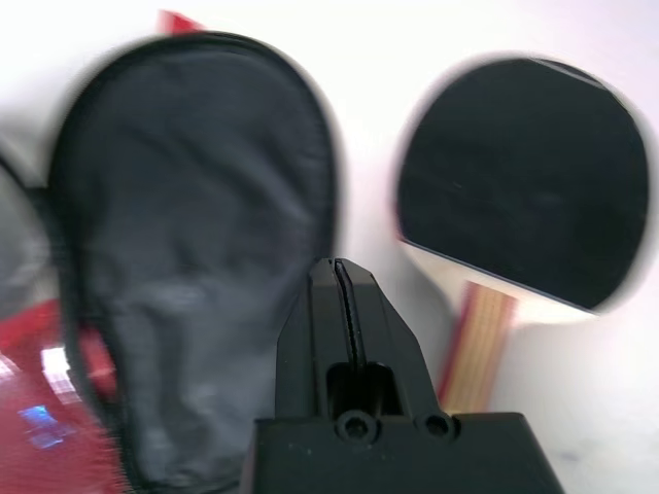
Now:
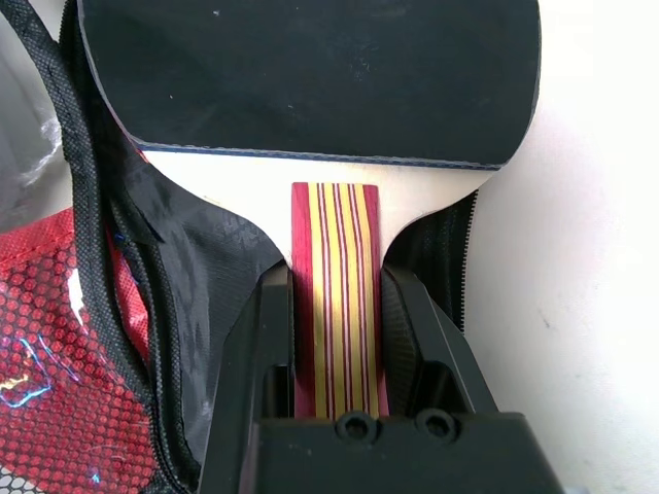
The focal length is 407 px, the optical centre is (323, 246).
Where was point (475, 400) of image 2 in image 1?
on the gripper
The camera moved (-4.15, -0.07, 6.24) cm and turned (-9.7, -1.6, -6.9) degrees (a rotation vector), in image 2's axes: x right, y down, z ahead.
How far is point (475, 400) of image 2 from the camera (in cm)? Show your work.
Same point in image 1: it moves with the camera, so can't triangulate
Depth by eye ≈ 7.6 cm
